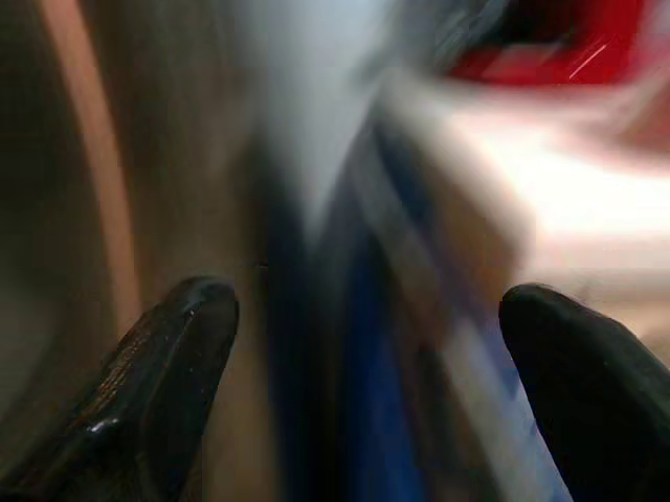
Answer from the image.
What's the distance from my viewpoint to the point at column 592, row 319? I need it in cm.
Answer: 7.6 cm
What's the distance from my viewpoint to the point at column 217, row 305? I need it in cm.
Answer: 8.9 cm
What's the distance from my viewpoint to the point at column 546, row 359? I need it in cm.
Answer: 8.4 cm
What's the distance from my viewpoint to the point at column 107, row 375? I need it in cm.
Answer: 6.3 cm
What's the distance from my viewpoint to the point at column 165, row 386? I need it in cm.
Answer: 6.5 cm
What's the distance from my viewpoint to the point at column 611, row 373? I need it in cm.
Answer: 6.5 cm
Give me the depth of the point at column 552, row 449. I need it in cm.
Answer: 8.3 cm
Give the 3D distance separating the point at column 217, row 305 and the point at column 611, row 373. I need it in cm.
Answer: 7.2 cm
